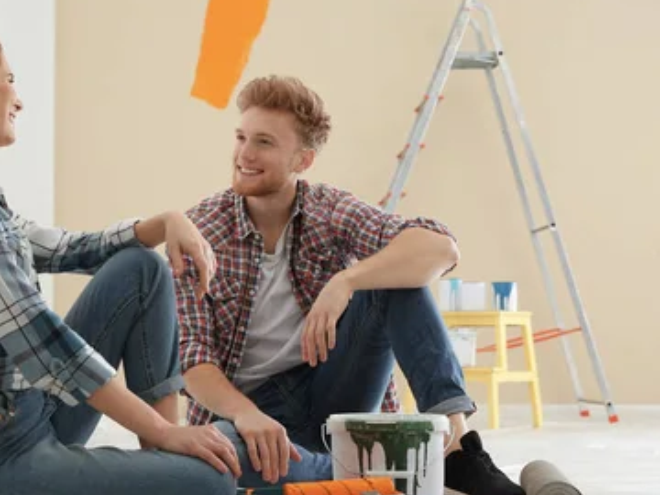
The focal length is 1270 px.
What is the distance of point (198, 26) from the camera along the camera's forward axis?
5064mm

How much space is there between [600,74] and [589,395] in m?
1.31

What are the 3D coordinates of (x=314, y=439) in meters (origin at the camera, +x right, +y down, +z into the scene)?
(-0.03, 0.35, 2.31)

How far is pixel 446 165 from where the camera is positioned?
16.8 ft

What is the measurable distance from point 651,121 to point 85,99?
7.57ft

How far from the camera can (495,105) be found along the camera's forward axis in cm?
483

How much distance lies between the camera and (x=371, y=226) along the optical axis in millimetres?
2296

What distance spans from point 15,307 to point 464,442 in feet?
2.79

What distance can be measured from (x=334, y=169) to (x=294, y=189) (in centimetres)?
273

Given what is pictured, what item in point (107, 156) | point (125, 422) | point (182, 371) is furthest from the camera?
point (107, 156)

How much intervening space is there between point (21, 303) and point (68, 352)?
0.09 m

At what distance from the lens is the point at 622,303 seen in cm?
516

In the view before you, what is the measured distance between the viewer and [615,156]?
5195 millimetres

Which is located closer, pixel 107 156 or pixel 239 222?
pixel 239 222

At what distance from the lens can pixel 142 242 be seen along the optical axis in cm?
206

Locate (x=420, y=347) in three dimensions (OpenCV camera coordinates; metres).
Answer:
(0.15, 0.17, 2.11)

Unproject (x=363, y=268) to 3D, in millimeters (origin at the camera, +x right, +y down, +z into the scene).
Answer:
(57, 35, 2126)

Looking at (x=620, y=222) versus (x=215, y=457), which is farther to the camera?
(x=620, y=222)

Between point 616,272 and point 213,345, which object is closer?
point 213,345

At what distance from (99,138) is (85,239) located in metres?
3.00

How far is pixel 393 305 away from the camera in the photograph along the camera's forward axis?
2147 mm

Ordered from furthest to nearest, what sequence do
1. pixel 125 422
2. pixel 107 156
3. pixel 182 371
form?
pixel 107 156 → pixel 182 371 → pixel 125 422

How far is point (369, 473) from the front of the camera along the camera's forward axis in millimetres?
1913
